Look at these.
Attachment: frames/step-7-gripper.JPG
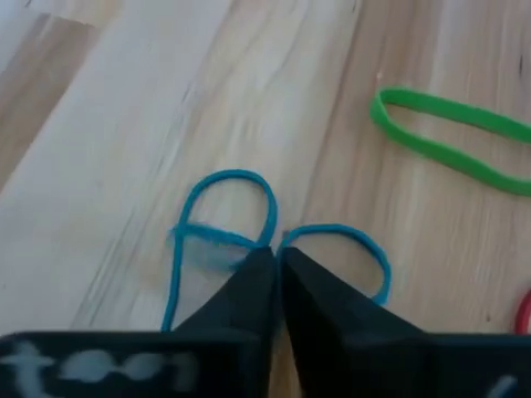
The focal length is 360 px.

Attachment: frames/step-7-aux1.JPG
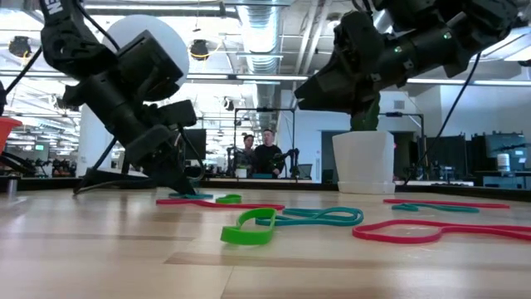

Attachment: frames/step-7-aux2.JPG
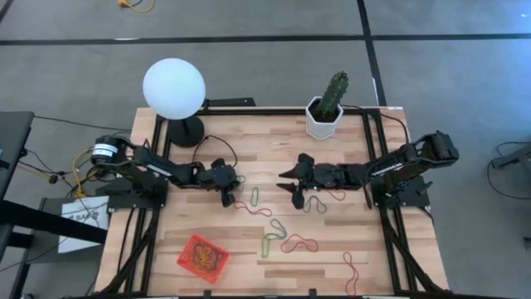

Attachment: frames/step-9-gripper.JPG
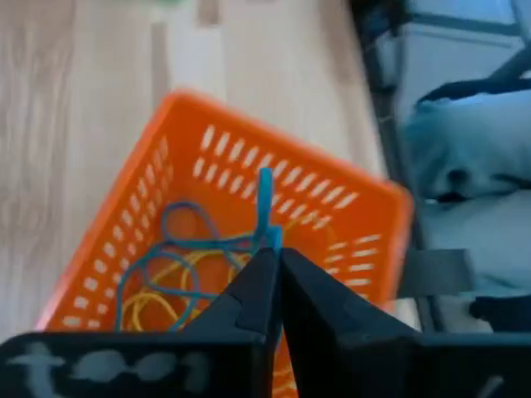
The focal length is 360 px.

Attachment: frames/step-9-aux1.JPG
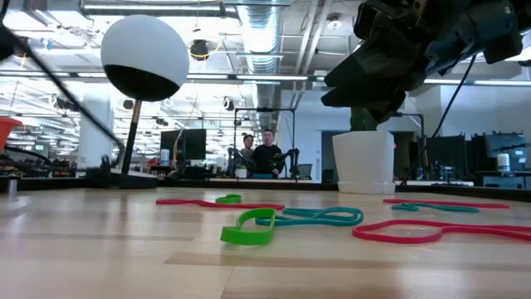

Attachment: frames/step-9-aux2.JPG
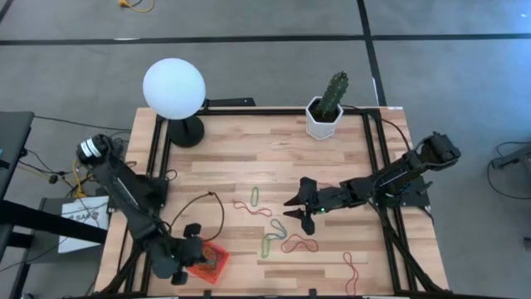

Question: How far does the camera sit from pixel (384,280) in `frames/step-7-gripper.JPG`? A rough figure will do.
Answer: about 4 in

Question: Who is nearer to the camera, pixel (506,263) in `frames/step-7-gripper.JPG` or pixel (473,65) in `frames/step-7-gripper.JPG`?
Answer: pixel (506,263) in `frames/step-7-gripper.JPG`

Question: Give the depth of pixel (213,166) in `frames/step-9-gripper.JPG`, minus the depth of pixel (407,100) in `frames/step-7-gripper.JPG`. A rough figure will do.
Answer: 2 in

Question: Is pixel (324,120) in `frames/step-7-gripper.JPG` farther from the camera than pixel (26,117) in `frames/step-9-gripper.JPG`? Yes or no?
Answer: no

